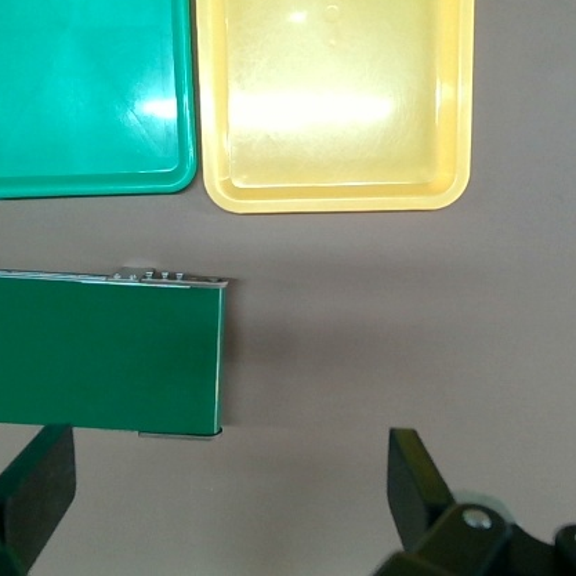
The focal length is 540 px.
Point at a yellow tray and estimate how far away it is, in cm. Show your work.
Location: (330, 50)
Edges: (199, 63), (473, 63)
Apparent size = 473 - 199 = 274 px
Real size ≈ 26.6 cm
Distance = focal length × real size / apparent size = 540 × 26.6 / 274 = 52.4 cm
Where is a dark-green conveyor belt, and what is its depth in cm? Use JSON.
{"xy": [20, 348], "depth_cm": 51.8}
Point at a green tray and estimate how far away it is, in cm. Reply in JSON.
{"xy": [62, 50], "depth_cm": 54.6}
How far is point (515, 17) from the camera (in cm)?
53.1
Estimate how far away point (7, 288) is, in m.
0.509
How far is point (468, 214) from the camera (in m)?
0.561
